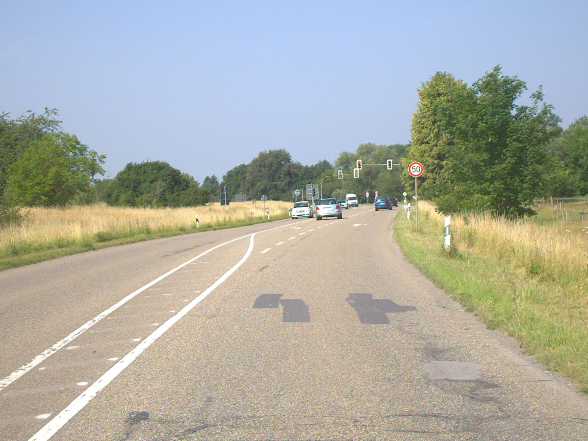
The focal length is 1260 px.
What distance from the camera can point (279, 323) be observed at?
50.7ft

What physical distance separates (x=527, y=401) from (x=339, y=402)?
1503mm

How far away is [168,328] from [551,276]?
37.0 ft

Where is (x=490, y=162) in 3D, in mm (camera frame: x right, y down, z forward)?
(7405, -2152, 47592)

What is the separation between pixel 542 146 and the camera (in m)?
47.9

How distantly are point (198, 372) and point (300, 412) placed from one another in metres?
2.23

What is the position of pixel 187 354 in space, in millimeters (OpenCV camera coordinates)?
(-1040, 1300, 12323)

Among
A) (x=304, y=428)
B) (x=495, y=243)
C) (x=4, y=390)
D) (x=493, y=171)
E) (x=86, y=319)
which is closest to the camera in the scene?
(x=304, y=428)

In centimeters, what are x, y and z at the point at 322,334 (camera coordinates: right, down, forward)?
(32, 128, 1418)

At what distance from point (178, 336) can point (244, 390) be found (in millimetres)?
3930

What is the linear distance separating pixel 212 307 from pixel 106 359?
222 inches

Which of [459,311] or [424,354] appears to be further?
[459,311]

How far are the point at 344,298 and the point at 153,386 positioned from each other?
9.10 metres

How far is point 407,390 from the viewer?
10174mm

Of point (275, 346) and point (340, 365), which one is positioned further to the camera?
point (275, 346)

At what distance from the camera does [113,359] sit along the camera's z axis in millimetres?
11950

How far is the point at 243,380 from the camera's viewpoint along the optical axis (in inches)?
417

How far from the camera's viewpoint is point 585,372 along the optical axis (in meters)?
10.9

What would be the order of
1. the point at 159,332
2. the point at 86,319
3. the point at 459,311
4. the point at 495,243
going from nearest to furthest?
1. the point at 159,332
2. the point at 86,319
3. the point at 459,311
4. the point at 495,243

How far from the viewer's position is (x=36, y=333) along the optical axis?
14367 mm

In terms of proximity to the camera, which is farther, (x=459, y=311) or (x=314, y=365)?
(x=459, y=311)

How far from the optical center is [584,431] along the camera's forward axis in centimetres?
846

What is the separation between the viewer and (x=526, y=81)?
48539 millimetres
